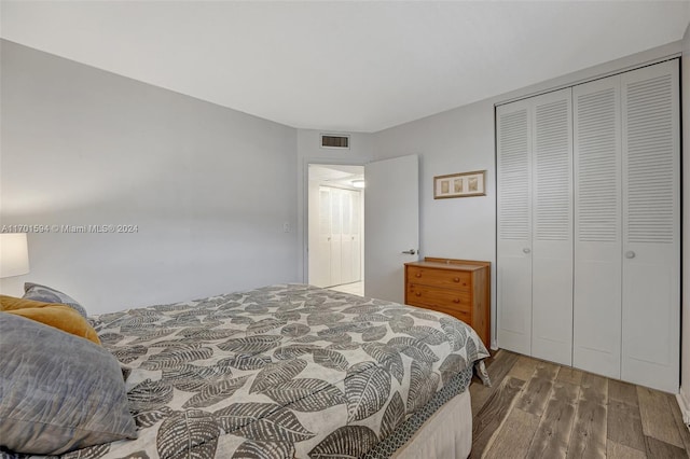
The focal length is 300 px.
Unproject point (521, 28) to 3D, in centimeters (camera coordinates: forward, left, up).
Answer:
(197, -116, 132)

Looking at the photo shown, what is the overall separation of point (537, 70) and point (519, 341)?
7.89ft

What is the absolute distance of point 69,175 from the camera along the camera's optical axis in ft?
7.57

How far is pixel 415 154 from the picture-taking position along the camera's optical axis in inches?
141

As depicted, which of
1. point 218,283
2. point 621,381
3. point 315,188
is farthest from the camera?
point 315,188

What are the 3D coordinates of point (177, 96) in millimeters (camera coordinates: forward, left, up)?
(2865, 1605, 1274)

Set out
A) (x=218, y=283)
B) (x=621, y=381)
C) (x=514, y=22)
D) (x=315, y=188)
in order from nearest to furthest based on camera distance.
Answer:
(x=514, y=22) → (x=621, y=381) → (x=218, y=283) → (x=315, y=188)

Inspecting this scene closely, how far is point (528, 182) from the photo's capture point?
276 cm

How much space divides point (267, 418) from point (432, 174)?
310 cm

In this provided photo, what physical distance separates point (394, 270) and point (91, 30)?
11.2 ft

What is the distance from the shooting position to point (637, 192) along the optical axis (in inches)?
88.6

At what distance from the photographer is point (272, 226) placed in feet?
11.9

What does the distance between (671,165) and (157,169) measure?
409cm

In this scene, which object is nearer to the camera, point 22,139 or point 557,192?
point 22,139

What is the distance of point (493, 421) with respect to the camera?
1.85 metres

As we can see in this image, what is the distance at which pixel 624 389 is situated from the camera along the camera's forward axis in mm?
2189

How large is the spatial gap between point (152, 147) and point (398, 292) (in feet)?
9.87

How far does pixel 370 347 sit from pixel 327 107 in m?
2.67

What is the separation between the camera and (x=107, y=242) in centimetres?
248

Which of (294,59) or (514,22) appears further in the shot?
(294,59)

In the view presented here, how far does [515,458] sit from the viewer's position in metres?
1.57

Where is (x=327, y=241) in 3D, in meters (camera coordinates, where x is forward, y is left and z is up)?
(6.05, 0.36, -0.25)

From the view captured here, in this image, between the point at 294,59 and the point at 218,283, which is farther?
the point at 218,283
